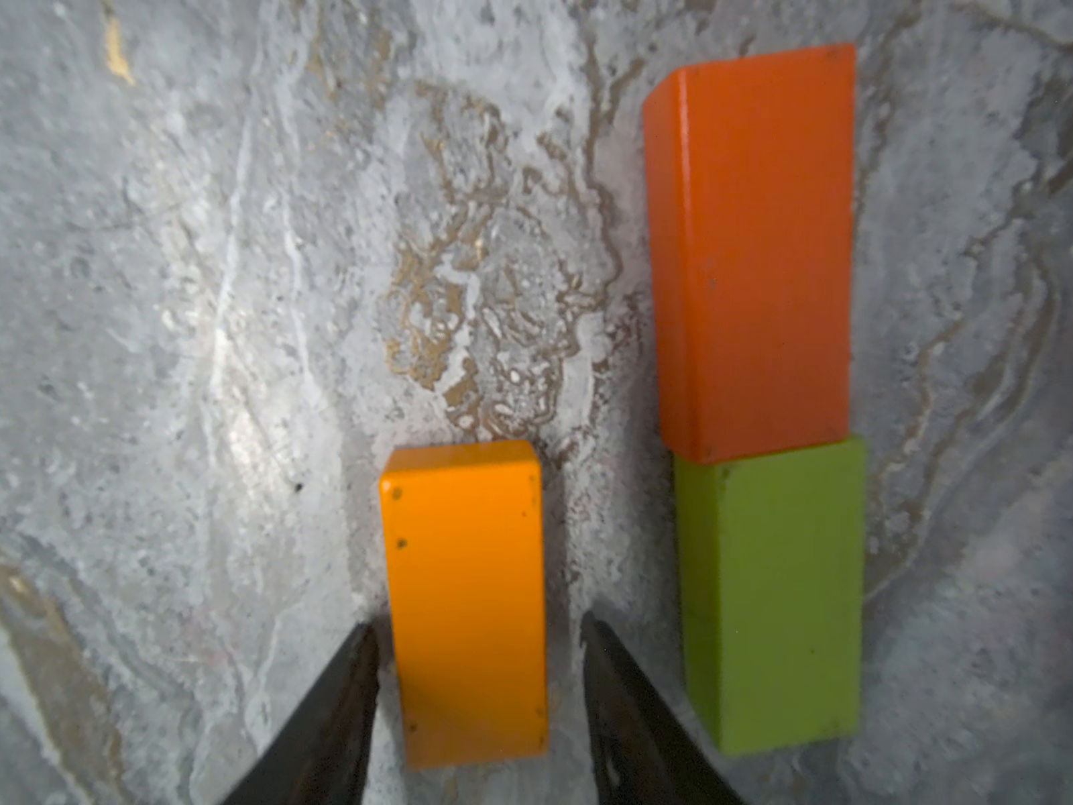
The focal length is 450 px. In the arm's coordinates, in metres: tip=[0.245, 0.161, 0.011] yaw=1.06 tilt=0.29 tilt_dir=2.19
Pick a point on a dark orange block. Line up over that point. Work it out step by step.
Dark orange block: at (755, 251)
Going straight down, the gripper lands at: (486, 650)
Offset right in the picture ≈ 0.043 m
Offset up in the picture ≈ 0.075 m
Picture right, in the arm's axes = (cos(yaw), sin(yaw)) = (cos(1.06), sin(1.06)) = (0.489, 0.872)
Picture up, in the arm's axes = (-sin(yaw), cos(yaw)) = (-0.872, 0.489)
Move = offset right × picture right + offset up × picture up = 0.043 × (0.489, 0.872) + 0.075 × (-0.872, 0.489) = (-0.044, 0.074) m
New position = tip + move = (0.245, 0.161) + (-0.044, 0.074) = (0.201, 0.235) m
Length of the move = √((-0.044)² + 0.074²) = 0.086 m
Lined up before the move (within 0.02 m)? 0.086 ≥ 0.02, so no
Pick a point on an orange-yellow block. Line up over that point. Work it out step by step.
Orange-yellow block: at (465, 599)
Going straight down, the gripper lands at: (486, 650)
Offset right in the picture ≈ -0.005 m
Offset up in the picture ≈ 0.019 m
Picture right, in the arm's axes = (cos(yaw), sin(yaw)) = (cos(1.06), sin(1.06)) = (0.489, 0.872)
Picture up, in the arm's axes = (-sin(yaw), cos(yaw)) = (-0.872, 0.489)
Move = offset right × picture right + offset up × picture up = -0.005 × (0.489, 0.872) + 0.019 × (-0.872, 0.489) = (-0.019, 0.005) m
New position = tip + move = (0.245, 0.161) + (-0.019, 0.005) = (0.226, 0.166) m
Length of the move = √((-0.019)² + 0.005²) = 0.01965 m
Lined up before the move (within 0.02 m)? 0.01965 < 0.02, so yes
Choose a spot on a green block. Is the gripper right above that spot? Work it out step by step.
Green block: at (772, 592)
Going straight down, the gripper lands at: (486, 650)
Offset right in the picture ≈ 0.053 m
Offset up in the picture ≈ 0.017 m
Picture right, in the arm's axes = (cos(yaw), sin(yaw)) = (cos(1.06), sin(1.06)) = (0.489, 0.872)
Picture up, in the arm's axes = (-sin(yaw), cos(yaw)) = (-0.872, 0.489)
Move = offset right × picture right + offset up × picture up = 0.053 × (0.489, 0.872) + 0.017 × (-0.872, 0.489) = (0.011, 0.055) m
New position = tip + move = (0.245, 0.161) + (0.011, 0.055) = (0.256, 0.216) m
Length of the move = √(0.011² + 0.055²) = 0.056 m
Lined up (within 0.02 m)? 0.056 ≥ 0.02, so no
